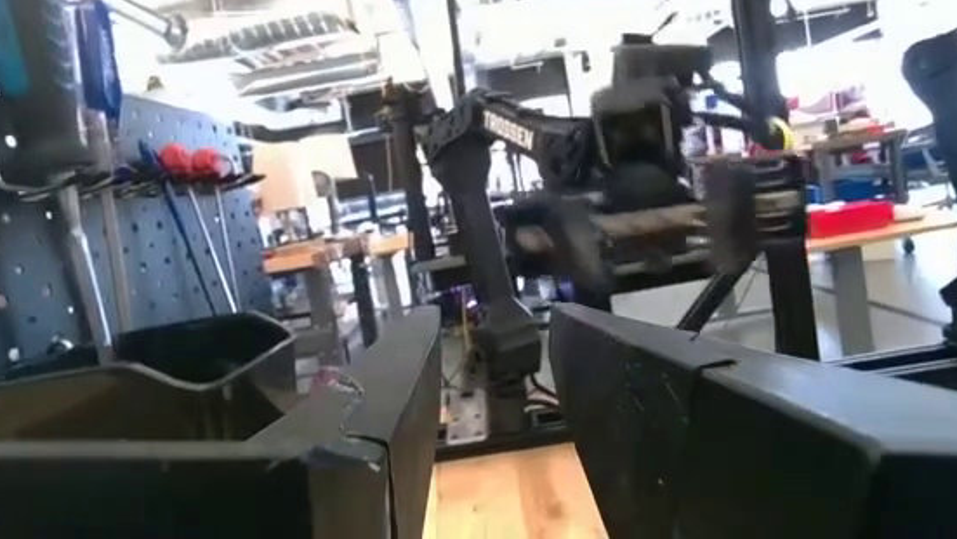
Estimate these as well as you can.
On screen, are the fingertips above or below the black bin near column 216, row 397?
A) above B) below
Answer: A)
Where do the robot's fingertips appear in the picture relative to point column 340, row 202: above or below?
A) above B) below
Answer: B)
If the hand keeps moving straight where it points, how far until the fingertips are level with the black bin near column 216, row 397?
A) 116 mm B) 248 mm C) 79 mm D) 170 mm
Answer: C)
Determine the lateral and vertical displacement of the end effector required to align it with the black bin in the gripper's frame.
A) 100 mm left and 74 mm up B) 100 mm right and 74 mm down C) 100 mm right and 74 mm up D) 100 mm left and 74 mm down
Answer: D)
